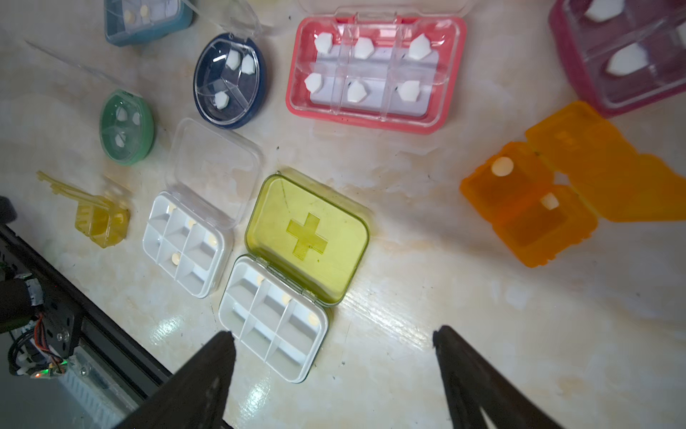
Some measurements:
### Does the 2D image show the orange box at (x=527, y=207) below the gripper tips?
No.

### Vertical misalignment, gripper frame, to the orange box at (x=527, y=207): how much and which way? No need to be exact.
Up 1in.

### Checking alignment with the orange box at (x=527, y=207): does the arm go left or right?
Right.

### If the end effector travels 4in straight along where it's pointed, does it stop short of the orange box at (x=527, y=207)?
No.

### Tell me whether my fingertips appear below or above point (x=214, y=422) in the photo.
Above.

